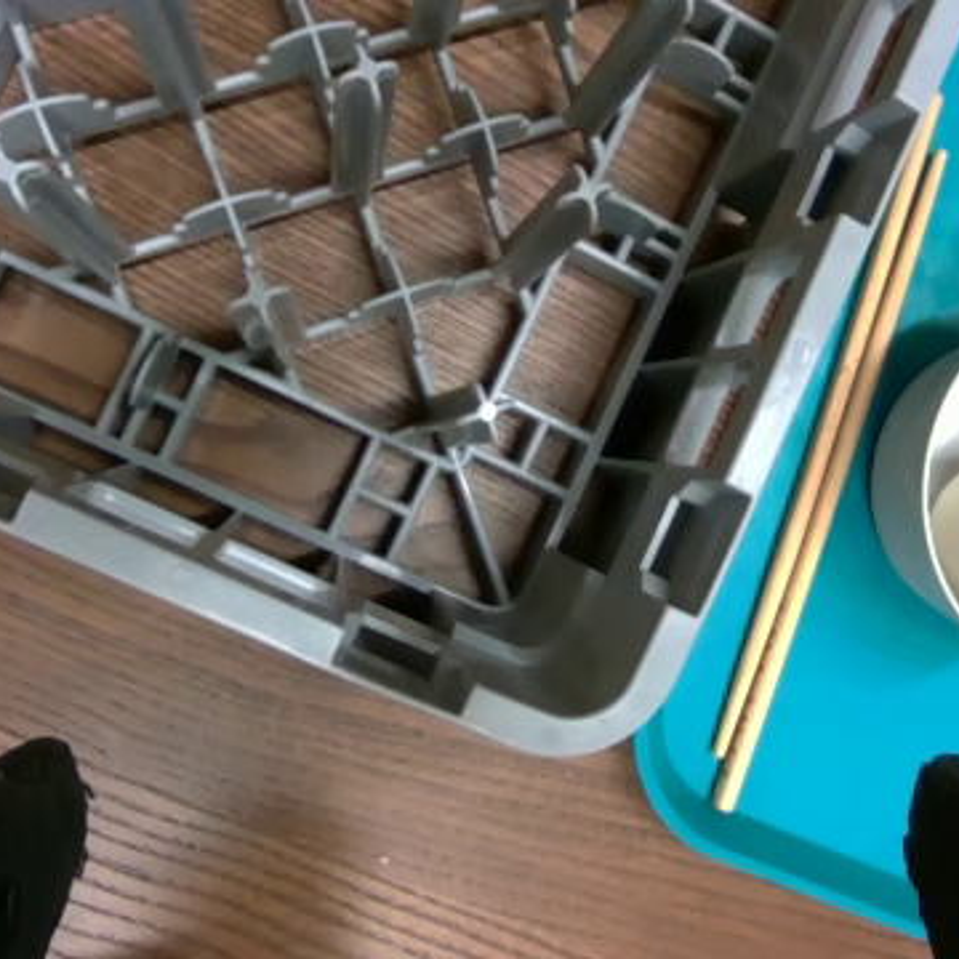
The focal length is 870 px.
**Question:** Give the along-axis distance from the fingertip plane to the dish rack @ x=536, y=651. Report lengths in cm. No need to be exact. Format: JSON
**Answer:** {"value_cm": 11}

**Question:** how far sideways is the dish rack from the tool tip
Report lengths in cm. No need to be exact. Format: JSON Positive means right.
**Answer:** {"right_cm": 1}

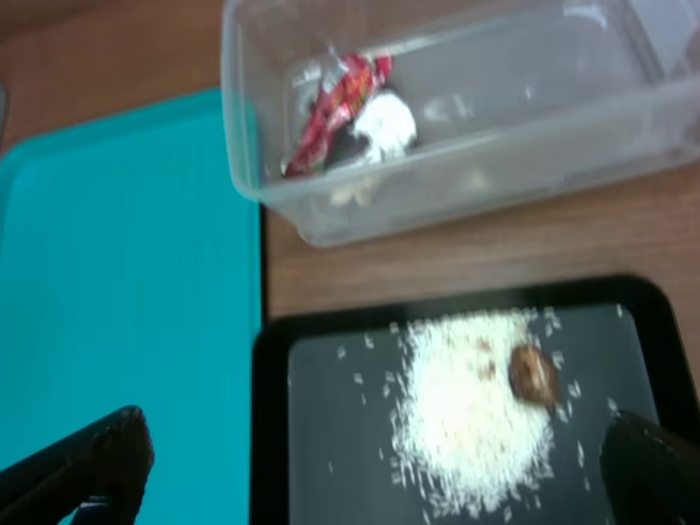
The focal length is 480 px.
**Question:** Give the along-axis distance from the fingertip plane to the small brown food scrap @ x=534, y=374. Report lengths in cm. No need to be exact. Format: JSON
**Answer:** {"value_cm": 17}

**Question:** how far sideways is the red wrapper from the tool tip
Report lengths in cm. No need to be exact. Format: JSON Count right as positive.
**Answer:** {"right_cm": -3}

